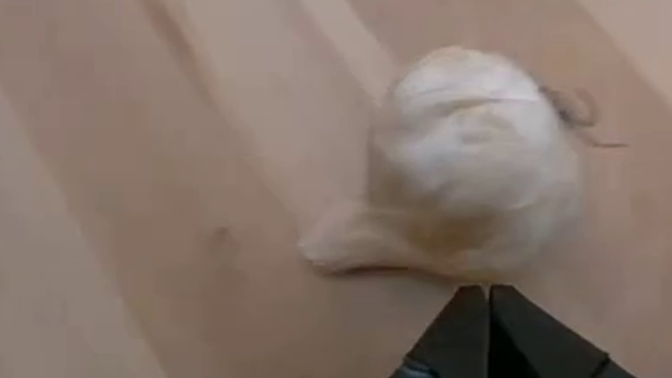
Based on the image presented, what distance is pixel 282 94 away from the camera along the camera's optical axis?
162mm

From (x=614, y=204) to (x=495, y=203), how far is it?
0.143 feet

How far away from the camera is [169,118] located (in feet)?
0.559

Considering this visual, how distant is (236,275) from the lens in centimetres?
15.4

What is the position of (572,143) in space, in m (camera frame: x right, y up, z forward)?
(0.059, 0.012, 0.137)

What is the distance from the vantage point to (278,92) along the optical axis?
0.534 ft

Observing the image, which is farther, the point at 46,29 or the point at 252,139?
the point at 46,29

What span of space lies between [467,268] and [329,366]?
0.046m

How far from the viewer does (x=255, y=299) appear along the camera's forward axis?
151mm

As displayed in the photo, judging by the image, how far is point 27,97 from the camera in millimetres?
185

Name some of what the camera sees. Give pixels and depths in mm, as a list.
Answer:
- garlic (463, 167): 108 mm

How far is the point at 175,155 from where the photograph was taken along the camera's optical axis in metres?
0.167

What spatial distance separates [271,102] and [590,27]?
0.087m

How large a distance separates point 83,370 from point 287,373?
57 millimetres

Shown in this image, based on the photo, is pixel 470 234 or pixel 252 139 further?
pixel 252 139

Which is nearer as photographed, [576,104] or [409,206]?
[409,206]

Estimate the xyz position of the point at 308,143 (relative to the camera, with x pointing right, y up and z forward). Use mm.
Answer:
(-7, 12, 157)

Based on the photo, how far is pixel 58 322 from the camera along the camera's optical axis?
0.166 m
